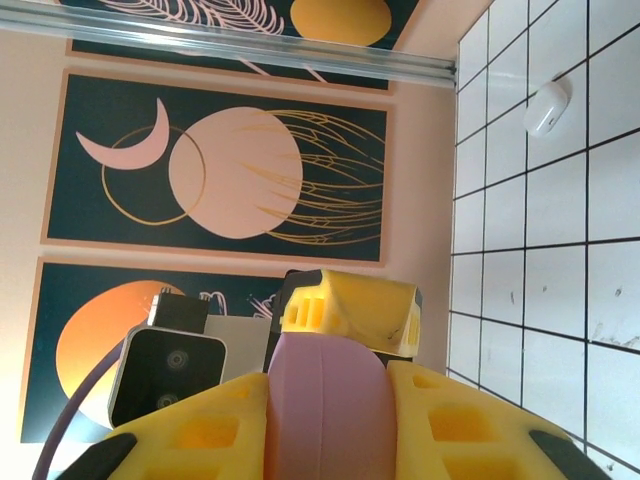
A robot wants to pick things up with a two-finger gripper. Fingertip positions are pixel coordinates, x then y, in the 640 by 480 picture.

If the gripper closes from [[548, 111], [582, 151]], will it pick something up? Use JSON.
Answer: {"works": false, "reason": "finger_hits_object"}

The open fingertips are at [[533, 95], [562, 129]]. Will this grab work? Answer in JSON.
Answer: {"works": true}

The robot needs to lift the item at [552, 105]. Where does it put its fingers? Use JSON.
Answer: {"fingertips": [[541, 144], [550, 74]]}

